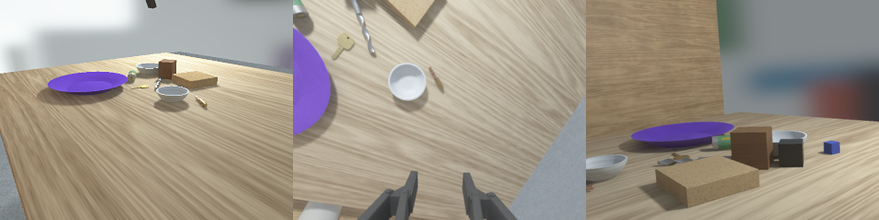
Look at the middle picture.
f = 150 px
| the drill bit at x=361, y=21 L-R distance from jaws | left by 5.8 inches |
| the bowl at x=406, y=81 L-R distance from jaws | left by 3.0 inches |
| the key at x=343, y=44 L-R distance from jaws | left by 7.2 inches |
